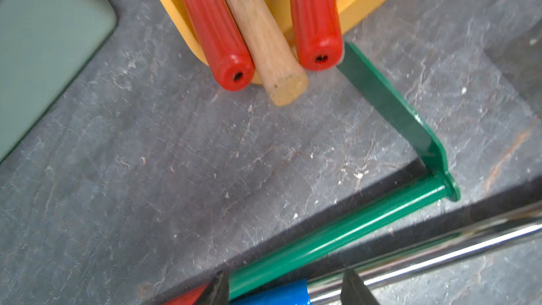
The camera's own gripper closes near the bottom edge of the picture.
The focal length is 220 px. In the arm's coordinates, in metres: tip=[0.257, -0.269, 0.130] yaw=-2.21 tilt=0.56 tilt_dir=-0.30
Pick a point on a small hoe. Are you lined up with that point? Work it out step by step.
Small hoe: pixel (339, 235)
Where the gripper would land: (307, 226)
Gap right in the picture ≈ 0.029 m
Gap up in the picture ≈ -0.001 m
Picture right, in the arm's axes = (cos(yaw), sin(yaw)) = (cos(-2.21), sin(-2.21)) = (-0.597, -0.803)
Picture up, in the arm's axes = (-sin(yaw), cos(yaw)) = (0.803, -0.597)
Move = gap right × picture right + gap up × picture up = 0.029 × (-0.597, -0.803) + (-0.001) × (0.803, -0.597) = (-0.018, -0.023) m
Target = tip + move = (0.257, -0.269) + (-0.018, -0.023) = (0.239, -0.292) m
Length of the move = √((-0.018)² + (-0.023)²) = 0.029 m
Lined up (within 0.02 m)? 0.029 ≥ 0.02, so no
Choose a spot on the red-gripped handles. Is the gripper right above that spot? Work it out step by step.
Red-gripped handles: pixel (211, 27)
Where the gripper would land: (307, 226)
Gap right in the picture ≈ -0.047 m
Gap up in the picture ≈ 0.131 m
Picture right, in the arm's axes = (cos(yaw), sin(yaw)) = (cos(-2.21), sin(-2.21)) = (-0.597, -0.803)
Picture up, in the arm's axes = (-sin(yaw), cos(yaw)) = (0.803, -0.597)
Move = gap right × picture right + gap up × picture up = -0.047 × (-0.597, -0.803) + 0.131 × (0.803, -0.597) = (0.133, -0.040) m
Target = tip + move = (0.257, -0.269) + (0.133, -0.040) = (0.390, -0.309) m
Length of the move = √(0.133² + (-0.040)²) = 0.139 m
Lined up (within 0.02 m)? 0.139 ≥ 0.02, so no
